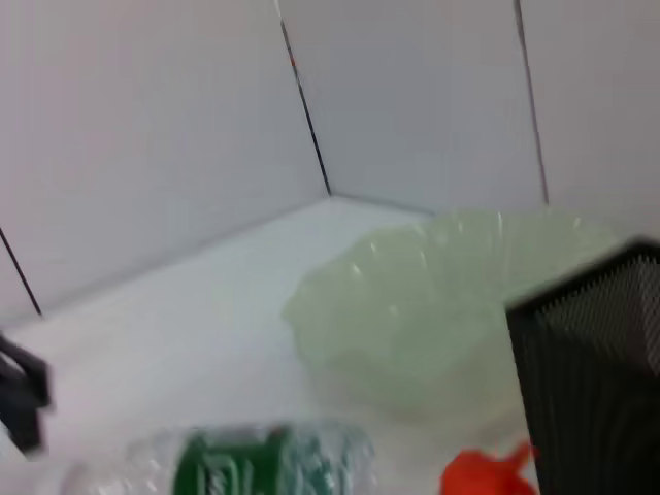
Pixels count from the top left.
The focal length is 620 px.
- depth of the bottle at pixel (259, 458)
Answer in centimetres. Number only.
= 27.1
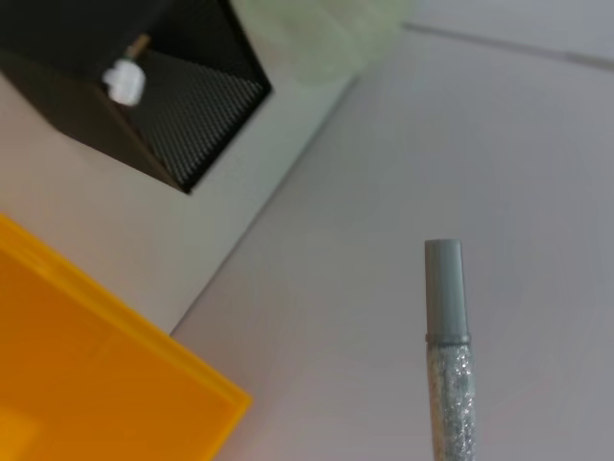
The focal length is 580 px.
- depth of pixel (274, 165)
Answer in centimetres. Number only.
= 47.7
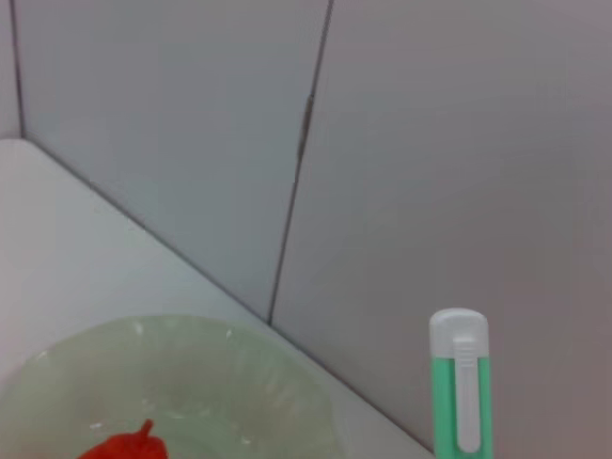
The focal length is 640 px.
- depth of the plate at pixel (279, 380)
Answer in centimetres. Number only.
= 44.5
